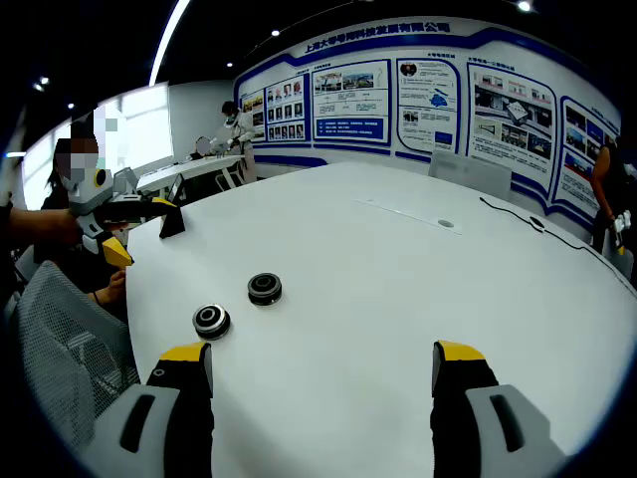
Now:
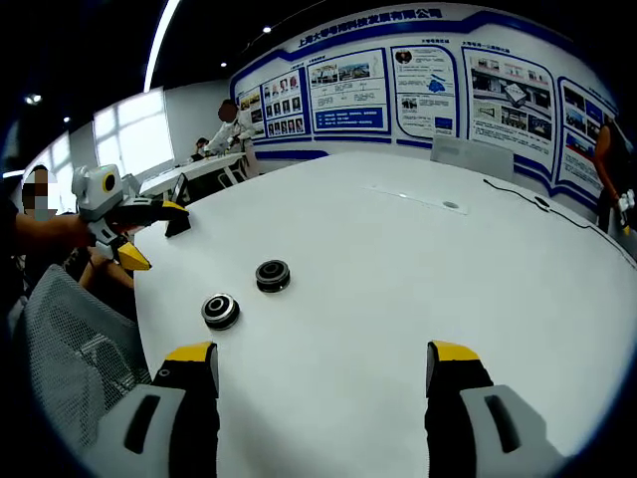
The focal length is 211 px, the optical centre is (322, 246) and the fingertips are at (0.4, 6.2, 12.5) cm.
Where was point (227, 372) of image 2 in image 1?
[220, 376]
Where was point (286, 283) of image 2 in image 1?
[277, 297]
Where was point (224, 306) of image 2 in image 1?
[215, 316]
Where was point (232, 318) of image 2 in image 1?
[223, 329]
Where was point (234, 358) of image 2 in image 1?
[226, 367]
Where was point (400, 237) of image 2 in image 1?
[394, 255]
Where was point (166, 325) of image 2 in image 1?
[157, 330]
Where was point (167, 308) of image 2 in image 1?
[159, 312]
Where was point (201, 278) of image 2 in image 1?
[193, 284]
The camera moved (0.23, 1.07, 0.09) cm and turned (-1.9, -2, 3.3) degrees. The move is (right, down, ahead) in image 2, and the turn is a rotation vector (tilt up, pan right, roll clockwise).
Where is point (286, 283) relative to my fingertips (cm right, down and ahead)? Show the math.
Match in image 1: (277, 297)
Lens distortion: small
Without the rotation = (277, 297) rotated by (1.9, 2, -3.3) degrees = (288, 292)
Parallax in y = 292 - 283 = 9 px, too small to triangulate
Depth by eye ≈ 24.8 cm
Right of the camera ≈ -4.4 cm
Down from the camera ≈ 4.4 cm
Offset = (right, down, depth) - fingertips = (-4.4, 4.4, 24.8) - (0.4, 6.2, 12.5) = (-4.8, -1.8, 12.3) cm
Would the fingertips close on that exact spot? no
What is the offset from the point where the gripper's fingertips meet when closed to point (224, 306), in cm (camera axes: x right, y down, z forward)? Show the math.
Match in image 1: (215, 316)
Lens distortion: too large to triangulate
Depth by eye ≈ 20.3 cm
Right of the camera ≈ -10.6 cm
Down from the camera ≈ 6.4 cm
Offset = (right, down, depth) - fingertips = (-10.6, 6.4, 20.3) - (0.4, 6.2, 12.5) = (-11.0, 0.2, 7.8) cm
Would the fingertips close on that exact spot? no
